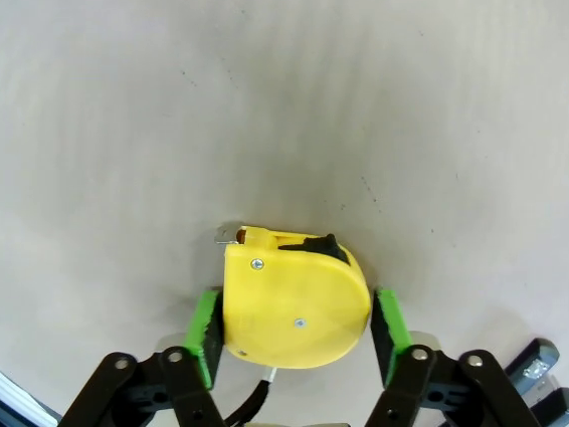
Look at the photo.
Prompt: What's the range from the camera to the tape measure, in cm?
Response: 12.3 cm

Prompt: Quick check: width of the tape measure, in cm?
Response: 5.2 cm

